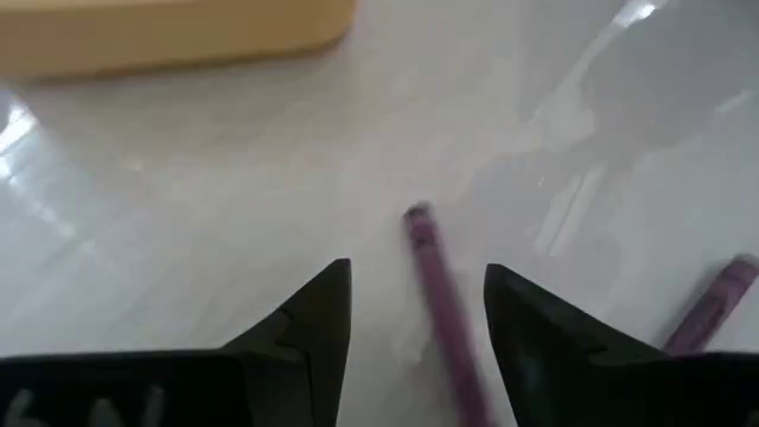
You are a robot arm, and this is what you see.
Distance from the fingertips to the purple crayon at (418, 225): 31 millimeters.
